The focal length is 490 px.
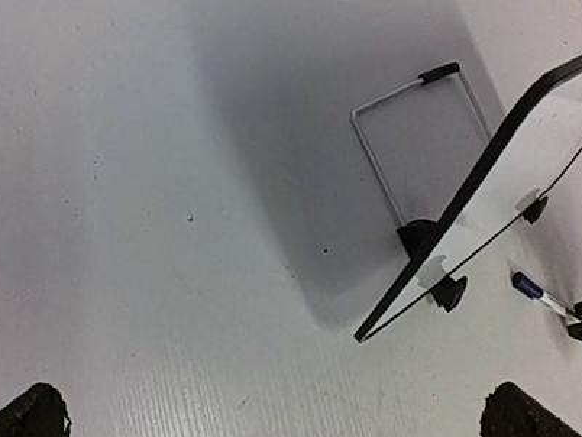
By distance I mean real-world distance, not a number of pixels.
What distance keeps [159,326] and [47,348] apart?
0.221ft

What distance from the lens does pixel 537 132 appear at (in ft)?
0.637

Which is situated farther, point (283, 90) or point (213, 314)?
point (283, 90)

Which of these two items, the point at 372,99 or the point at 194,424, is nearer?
the point at 194,424

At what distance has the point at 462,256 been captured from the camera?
1.085ft

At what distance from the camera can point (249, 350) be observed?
0.301 metres

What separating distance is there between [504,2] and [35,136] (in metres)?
0.563

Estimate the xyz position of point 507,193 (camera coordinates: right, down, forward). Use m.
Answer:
(0.120, -0.012, 0.256)

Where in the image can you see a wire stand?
(407,130)

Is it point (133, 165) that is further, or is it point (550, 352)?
point (550, 352)

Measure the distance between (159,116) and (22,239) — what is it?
0.383 ft

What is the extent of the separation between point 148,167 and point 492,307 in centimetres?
31.4

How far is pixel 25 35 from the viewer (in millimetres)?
269

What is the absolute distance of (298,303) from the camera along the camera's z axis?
324 mm

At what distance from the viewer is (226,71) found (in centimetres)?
33.4

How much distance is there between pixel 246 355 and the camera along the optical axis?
30.0 centimetres

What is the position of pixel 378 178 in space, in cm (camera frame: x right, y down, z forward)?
(6.8, -3.0, 37.8)

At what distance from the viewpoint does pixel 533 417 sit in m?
0.078
